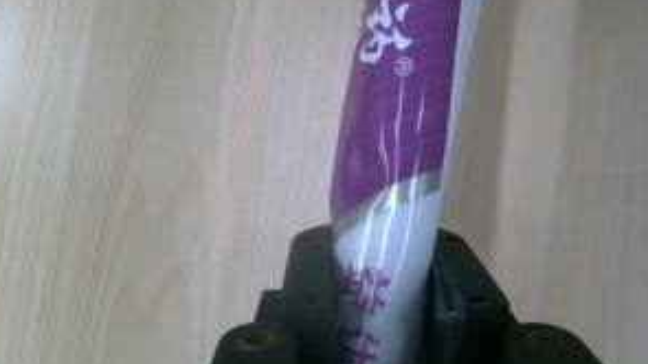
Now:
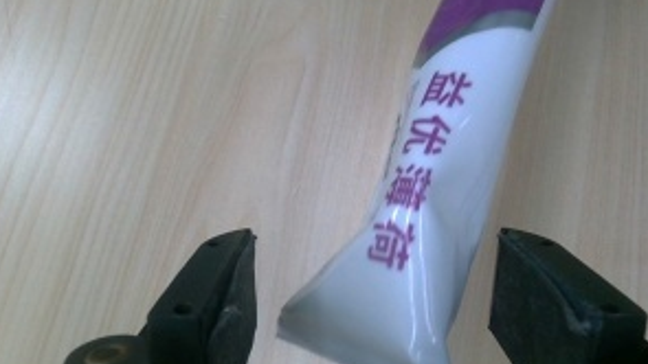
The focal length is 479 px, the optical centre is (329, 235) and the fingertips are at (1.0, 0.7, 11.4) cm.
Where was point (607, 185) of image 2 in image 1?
[593, 111]
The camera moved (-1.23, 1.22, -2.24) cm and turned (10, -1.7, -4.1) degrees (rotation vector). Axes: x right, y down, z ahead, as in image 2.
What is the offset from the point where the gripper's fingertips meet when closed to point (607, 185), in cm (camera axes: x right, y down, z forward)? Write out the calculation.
Match in image 1: (593, 111)
Lens distortion: small
Corrected for the turn = (593, 111) rotated by (-10, 1.7, 4.1) degrees = (610, 215)
Shift in y = 215 − 185 = 30 px
Pixels from centre = 215 − 235 = -20 px
Depth = (focal length × move down − pixels from centre × move ahead) / shift = (479 × 1.22 − (-20) × (-2.24)) / 30 = (584.38 − 44.8) / 30 = 539.58 / 30 = 18.0 cm
Right of the camera = (x − centre x) × depth / focal length = (607 − 329) × 18.0 / 479 = 10.4 cm
Down from the camera = (y − centre y) × depth / focal length = (185 − 235) × 18.0 / 479 = -1.9 cm
From the fingertips = (right, down, depth) − fingertips = (10.4, -1.9, 18.0) − (1.0, 0.7, 11.4) = (9.4, -2.6, 6.6) cm
Is that point where the fingertips would close? no
